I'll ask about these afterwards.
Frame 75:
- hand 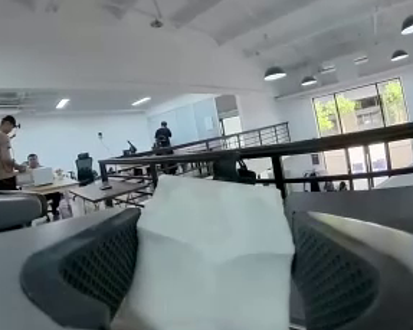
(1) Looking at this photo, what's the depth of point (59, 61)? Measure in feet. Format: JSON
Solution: {"result_ft": 9.4}
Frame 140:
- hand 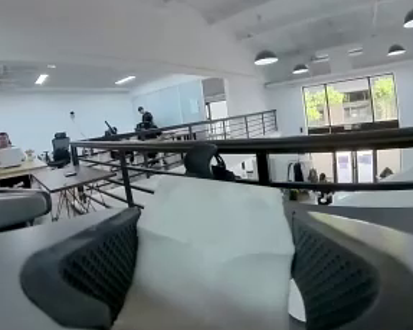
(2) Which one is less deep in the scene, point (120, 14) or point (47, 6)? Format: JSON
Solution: {"result": "point (47, 6)"}
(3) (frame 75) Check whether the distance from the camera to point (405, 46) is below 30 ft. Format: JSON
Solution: {"result": true}
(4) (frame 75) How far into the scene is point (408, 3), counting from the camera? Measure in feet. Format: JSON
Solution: {"result_ft": 10.4}
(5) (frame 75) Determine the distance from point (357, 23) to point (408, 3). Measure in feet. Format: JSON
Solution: {"result_ft": 5.0}
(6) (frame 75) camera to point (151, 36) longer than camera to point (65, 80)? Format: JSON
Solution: {"result": true}
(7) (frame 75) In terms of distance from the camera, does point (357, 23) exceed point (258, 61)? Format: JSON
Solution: {"result": false}
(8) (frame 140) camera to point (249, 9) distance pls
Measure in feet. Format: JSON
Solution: {"result_ft": 14.0}
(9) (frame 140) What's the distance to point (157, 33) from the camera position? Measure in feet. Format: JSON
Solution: {"result_ft": 12.9}
